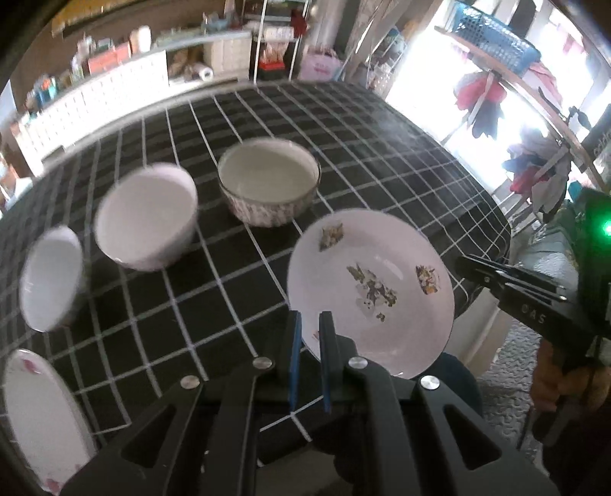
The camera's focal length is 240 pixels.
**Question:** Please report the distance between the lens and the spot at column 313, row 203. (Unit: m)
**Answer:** 0.281 m

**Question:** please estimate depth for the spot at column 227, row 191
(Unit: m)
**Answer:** 0.194 m

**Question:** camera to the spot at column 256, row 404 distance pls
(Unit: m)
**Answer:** 0.062 m

